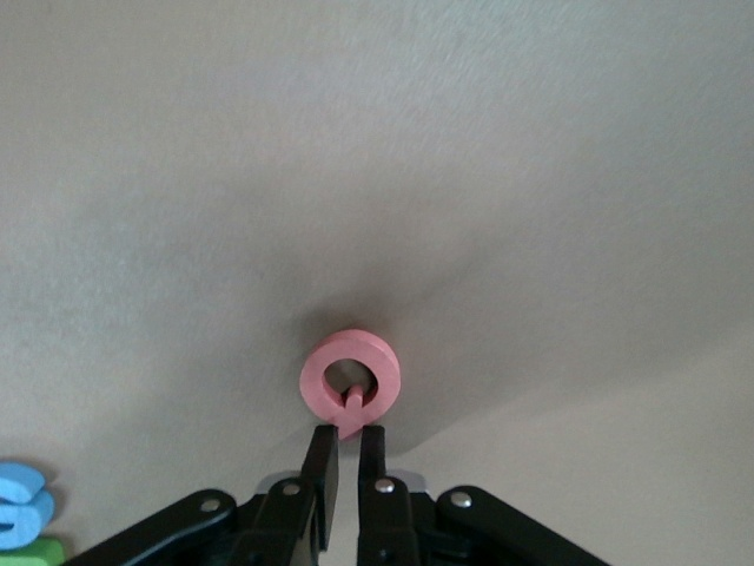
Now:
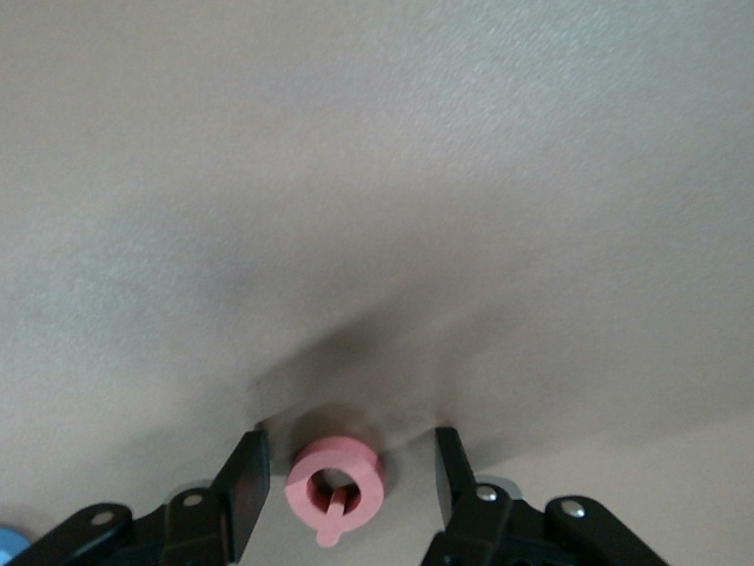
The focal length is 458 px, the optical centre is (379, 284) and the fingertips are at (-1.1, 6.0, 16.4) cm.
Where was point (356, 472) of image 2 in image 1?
[370, 360]
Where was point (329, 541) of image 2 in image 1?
[350, 435]
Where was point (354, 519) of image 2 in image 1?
[373, 409]
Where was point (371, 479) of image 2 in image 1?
[386, 365]
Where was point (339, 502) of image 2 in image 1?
[357, 395]
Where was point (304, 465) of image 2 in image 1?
[315, 360]
